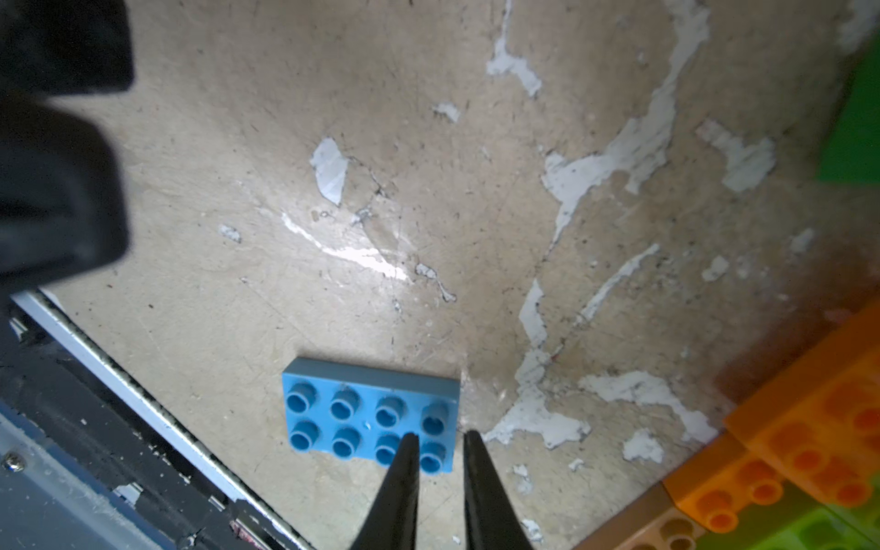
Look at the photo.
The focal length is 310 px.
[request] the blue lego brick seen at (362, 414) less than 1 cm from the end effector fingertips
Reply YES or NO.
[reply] NO.
